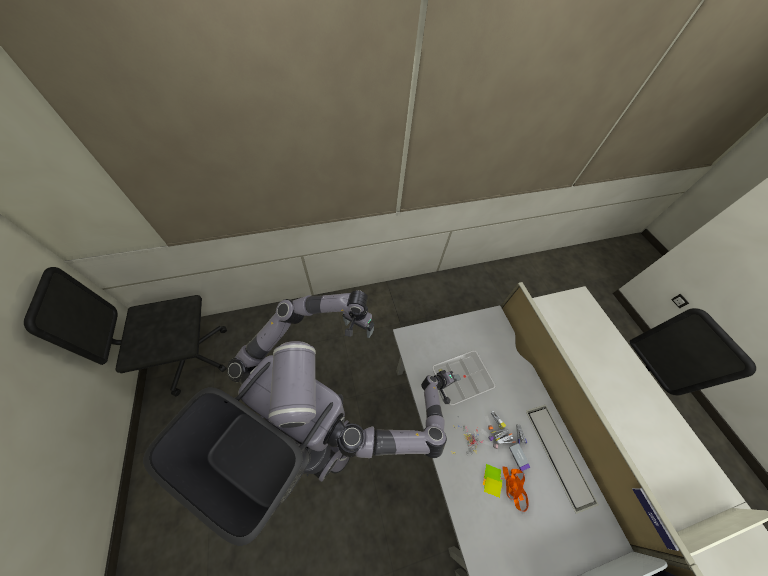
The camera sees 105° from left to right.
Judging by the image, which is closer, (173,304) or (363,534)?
(363,534)

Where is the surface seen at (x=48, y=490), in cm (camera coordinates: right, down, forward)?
(-156.7, 94.6, 138.8)

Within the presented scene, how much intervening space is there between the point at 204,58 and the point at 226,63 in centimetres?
7.5

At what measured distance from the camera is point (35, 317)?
1375 millimetres

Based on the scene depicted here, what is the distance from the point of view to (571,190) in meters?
2.408

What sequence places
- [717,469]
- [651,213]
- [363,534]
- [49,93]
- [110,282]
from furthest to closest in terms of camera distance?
[651,213] → [110,282] → [363,534] → [717,469] → [49,93]

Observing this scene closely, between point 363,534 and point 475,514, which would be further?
point 363,534

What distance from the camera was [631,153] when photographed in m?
2.221

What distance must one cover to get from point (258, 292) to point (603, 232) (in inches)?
136.93

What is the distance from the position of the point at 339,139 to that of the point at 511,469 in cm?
180.3

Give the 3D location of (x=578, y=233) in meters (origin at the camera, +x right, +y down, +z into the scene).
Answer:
(1.976, -0.554, 3.018)

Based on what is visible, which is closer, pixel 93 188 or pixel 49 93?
pixel 49 93

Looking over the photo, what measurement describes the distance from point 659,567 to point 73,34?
2.746 meters

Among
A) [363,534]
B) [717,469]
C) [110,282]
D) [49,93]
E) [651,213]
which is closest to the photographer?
[49,93]

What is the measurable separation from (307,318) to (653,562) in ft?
7.629

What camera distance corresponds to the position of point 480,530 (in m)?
1.239

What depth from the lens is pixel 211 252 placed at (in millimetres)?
1950

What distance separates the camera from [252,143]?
1442 millimetres

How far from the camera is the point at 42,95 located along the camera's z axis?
3.615 feet

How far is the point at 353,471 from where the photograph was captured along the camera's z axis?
196.3 cm

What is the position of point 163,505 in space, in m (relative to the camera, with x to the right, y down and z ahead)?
(-1.344, 1.326, 1.812)

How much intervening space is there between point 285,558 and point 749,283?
11.034 feet

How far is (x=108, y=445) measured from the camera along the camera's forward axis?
69.78 inches
